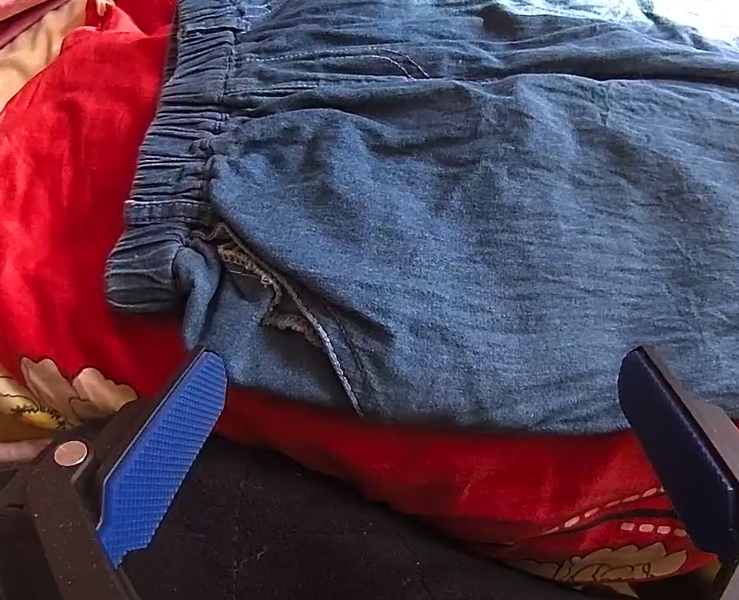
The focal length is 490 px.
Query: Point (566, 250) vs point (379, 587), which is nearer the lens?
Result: point (379, 587)
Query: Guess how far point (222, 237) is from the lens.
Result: around 17.1 centimetres
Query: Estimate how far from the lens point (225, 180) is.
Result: around 17.7 centimetres
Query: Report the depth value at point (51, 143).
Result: around 22.7 centimetres
